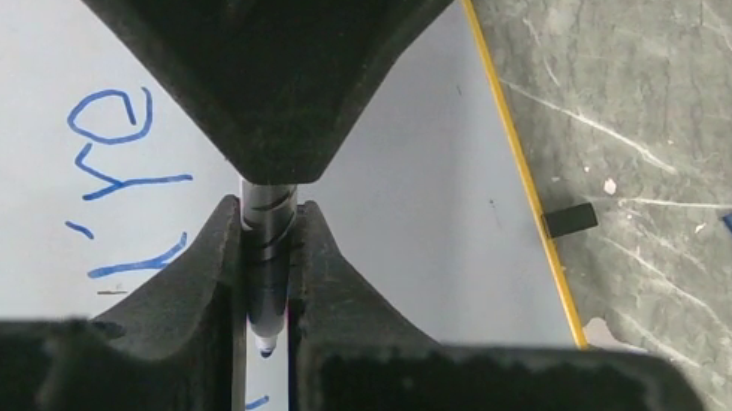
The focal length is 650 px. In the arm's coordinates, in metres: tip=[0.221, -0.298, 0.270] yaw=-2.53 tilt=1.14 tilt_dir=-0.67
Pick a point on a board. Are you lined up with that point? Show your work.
Board: pixel (390, 175)
Going straight down, the gripper lands at: (512, 231)
Offset right in the picture ≈ -0.046 m
Offset up in the picture ≈ 0.026 m
Picture right, in the arm's axes = (cos(yaw), sin(yaw)) = (cos(-2.53), sin(-2.53)) = (-0.819, -0.574)
Picture up, in the arm's axes = (-sin(yaw), cos(yaw)) = (0.574, -0.819)
Move = offset right × picture right + offset up × picture up = -0.046 × (-0.819, -0.574) + 0.026 × (0.574, -0.819) = (0.053, 0.005) m
Goal = tip + move = (0.221, -0.298) + (0.053, 0.005) = (0.274, -0.293) m
Distance to move = √(0.053² + 0.005²) = 0.053 m
Lined up (within 0.02 m)? 0.053 ≥ 0.02, so no
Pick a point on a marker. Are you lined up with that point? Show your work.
Marker: pixel (266, 272)
Going straight down, the gripper lands at: (512, 231)
Offset right in the picture ≈ 0.026 m (measured parallel to the ground, though from here the point appears left of the landing spot)
Offset up in the picture ≈ -0.012 m
Picture right, in the arm's axes = (cos(yaw), sin(yaw)) = (cos(-2.53), sin(-2.53)) = (-0.819, -0.574)
Picture up, in the arm's axes = (-sin(yaw), cos(yaw)) = (0.574, -0.819)
Move = offset right × picture right + offset up × picture up = 0.026 × (-0.819, -0.574) + (-0.012) × (0.574, -0.819) = (-0.028, -0.005) m
Goal = tip + move = (0.221, -0.298) + (-0.028, -0.005) = (0.193, -0.303) m
Distance to move = √((-0.028)² + (-0.005)²) = 0.028 m
Lined up (within 0.02 m)? 0.028 ≥ 0.02, so no
